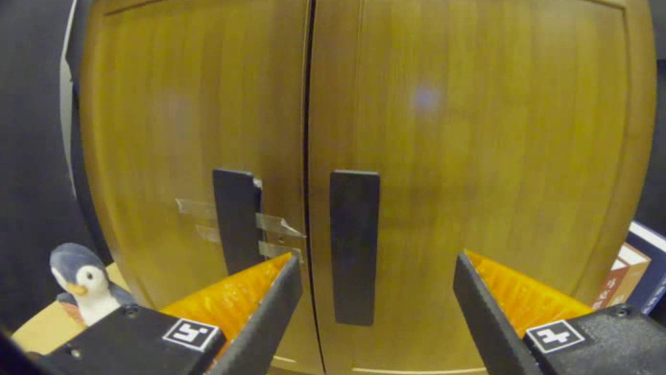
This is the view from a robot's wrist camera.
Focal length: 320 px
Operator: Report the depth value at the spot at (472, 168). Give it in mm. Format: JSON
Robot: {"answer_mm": 193}
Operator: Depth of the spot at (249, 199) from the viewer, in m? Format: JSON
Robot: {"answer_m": 0.198}
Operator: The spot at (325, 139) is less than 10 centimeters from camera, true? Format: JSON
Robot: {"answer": false}
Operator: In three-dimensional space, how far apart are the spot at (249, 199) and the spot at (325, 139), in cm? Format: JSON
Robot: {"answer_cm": 7.0}
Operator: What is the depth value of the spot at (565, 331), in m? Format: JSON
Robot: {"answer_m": 0.065}
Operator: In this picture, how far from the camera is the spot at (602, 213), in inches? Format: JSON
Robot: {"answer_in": 7.1}
